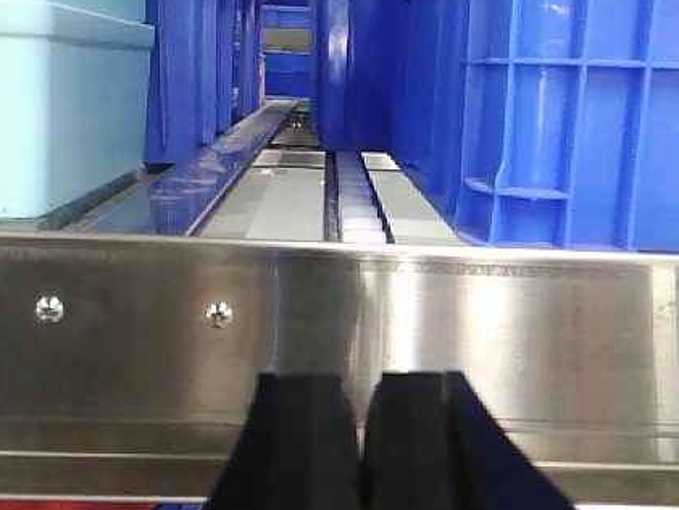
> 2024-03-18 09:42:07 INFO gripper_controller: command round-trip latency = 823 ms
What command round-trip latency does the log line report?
The log line reports a command round-trip latency of 823 ms.
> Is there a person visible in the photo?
No, there is no person visible in the photo.
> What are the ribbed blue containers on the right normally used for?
They are normally used for storing and transporting goods.
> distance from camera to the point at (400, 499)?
about 3.5 in
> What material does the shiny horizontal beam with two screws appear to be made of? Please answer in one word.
Metal
